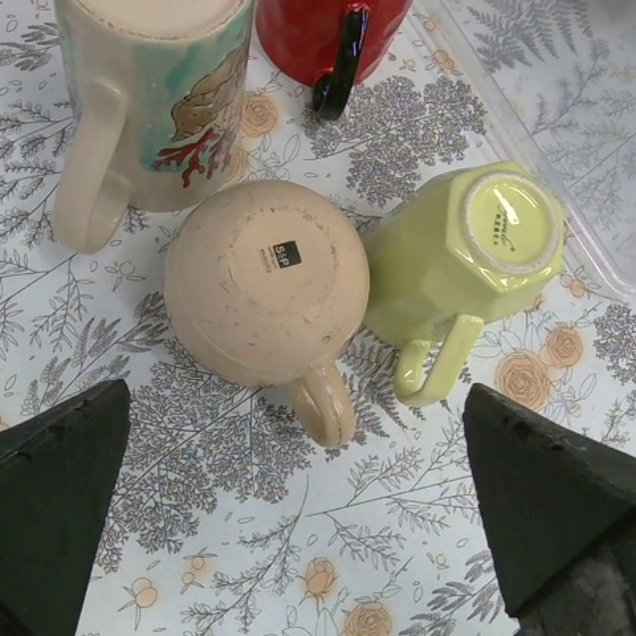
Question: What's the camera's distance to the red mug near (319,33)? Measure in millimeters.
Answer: About 320 mm

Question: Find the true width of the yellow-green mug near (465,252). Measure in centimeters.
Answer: About 7 cm

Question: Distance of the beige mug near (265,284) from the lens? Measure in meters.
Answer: About 0.24 m

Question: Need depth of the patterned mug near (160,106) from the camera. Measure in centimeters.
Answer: About 23 cm

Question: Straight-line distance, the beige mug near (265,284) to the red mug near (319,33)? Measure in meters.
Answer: About 0.17 m

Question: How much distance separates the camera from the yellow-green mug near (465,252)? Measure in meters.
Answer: About 0.24 m

